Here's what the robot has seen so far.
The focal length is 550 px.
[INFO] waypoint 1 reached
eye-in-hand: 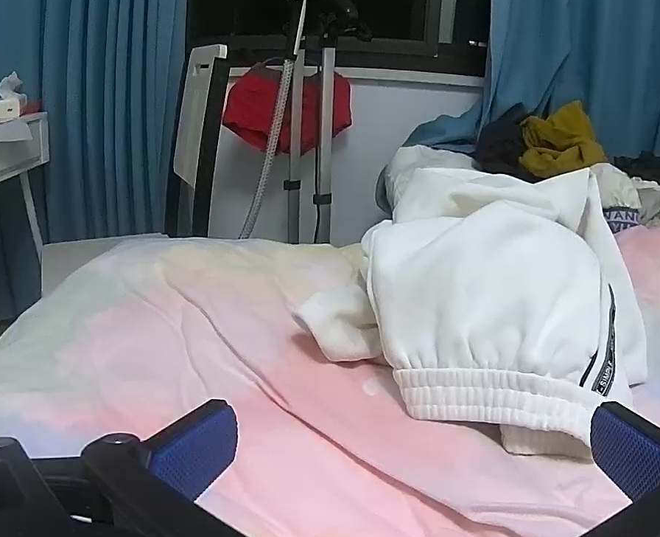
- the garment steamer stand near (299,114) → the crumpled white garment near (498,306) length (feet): 4.2
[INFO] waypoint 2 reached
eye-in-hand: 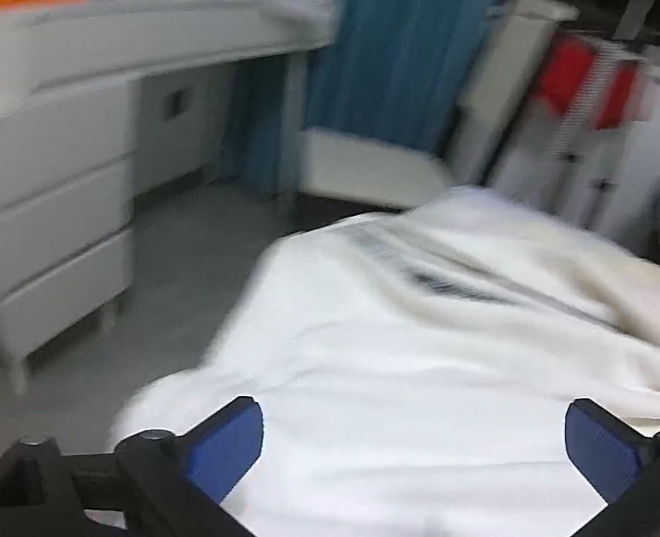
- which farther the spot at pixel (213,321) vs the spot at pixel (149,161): spot at pixel (149,161)
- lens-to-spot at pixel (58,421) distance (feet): 3.5
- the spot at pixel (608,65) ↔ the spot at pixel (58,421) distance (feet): 5.3
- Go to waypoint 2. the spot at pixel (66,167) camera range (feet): 3.3
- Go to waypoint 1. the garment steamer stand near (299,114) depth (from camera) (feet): 5.3
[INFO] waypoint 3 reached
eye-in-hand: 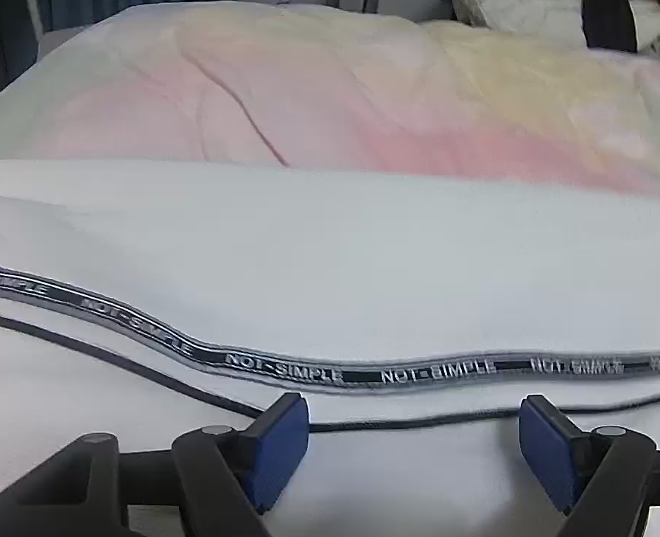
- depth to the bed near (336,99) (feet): 1.3
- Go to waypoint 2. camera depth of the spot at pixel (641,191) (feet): 5.1
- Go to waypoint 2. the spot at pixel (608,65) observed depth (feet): 4.1
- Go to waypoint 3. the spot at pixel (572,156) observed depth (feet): 1.3
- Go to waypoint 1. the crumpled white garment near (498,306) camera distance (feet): 1.5
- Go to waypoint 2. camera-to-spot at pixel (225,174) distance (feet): 7.1
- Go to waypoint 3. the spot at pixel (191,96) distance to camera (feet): 1.3
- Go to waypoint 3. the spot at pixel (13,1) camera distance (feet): 4.8
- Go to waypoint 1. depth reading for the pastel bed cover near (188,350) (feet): 1.8
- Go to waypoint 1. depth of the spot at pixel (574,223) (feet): 2.0
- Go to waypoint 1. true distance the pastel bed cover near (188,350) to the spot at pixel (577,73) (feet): 5.3
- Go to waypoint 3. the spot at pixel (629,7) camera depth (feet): 3.1
